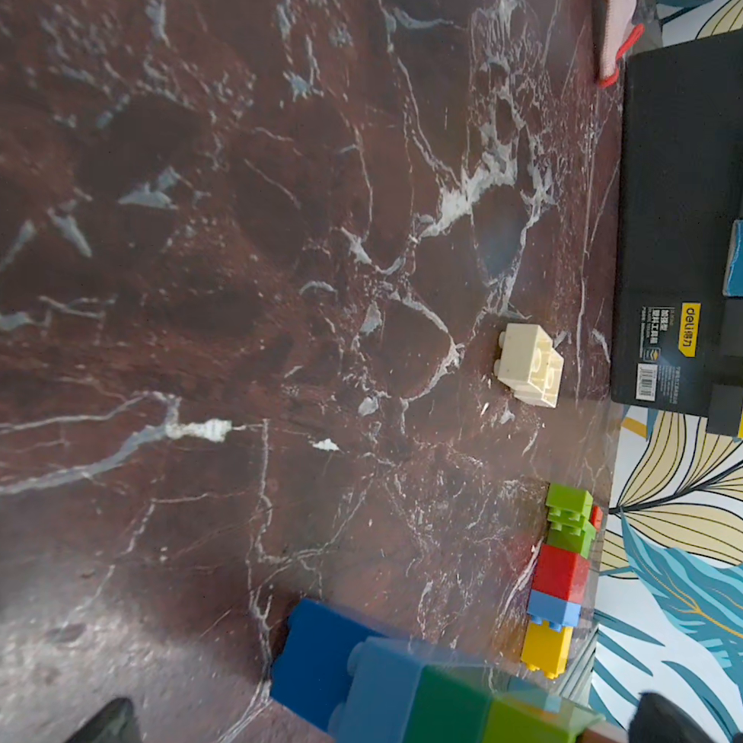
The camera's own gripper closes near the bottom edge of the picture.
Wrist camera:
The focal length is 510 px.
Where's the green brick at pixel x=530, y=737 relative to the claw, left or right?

right

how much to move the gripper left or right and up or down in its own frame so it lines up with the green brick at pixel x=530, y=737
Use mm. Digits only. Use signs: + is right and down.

33, 25

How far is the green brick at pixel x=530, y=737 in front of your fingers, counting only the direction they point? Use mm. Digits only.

12

